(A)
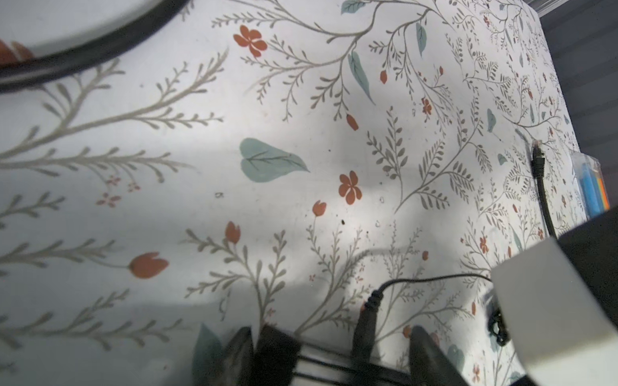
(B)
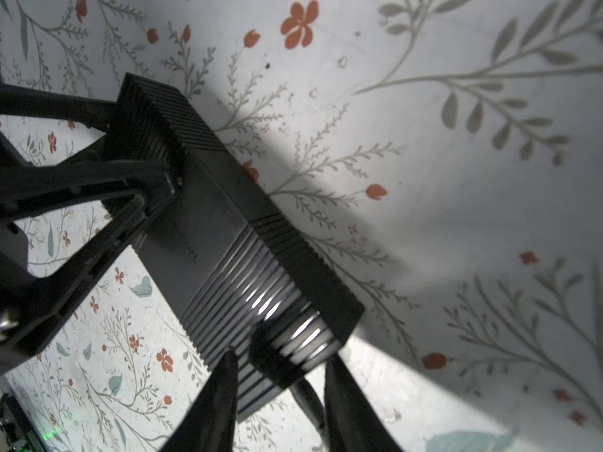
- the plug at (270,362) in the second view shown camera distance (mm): 95
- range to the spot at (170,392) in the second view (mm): 173
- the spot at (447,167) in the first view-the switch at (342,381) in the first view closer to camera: switch at (342,381) in the first view
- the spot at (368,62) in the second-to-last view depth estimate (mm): 172
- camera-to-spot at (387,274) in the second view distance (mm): 100
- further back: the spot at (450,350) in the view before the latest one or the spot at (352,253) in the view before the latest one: spot at (450,350) in the view before the latest one
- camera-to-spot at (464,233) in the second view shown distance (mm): 88
